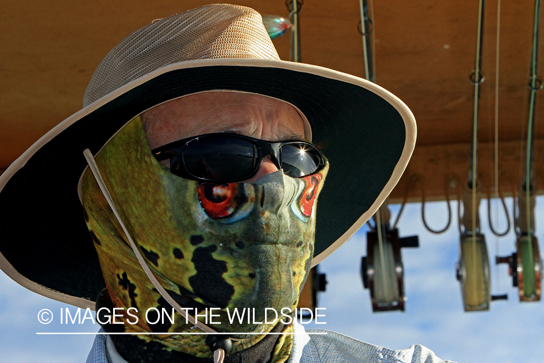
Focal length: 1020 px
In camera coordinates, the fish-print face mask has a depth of 81.2 cm.
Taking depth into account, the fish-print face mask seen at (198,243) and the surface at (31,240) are 19.4 cm apart.
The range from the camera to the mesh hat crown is 84.8 cm.
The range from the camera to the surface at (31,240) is 92.2 cm.
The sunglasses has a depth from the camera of 82.6 cm.
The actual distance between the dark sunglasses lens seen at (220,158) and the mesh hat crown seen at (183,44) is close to 10.3 cm.
